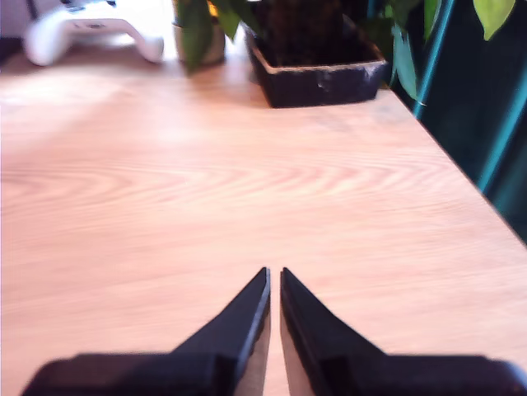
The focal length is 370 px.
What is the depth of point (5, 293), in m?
0.22
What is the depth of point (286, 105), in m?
0.39
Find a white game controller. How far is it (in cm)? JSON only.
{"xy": [50, 36], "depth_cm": 43.3}
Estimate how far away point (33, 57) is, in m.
0.43
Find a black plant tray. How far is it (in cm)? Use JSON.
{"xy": [354, 82], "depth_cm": 38.4}
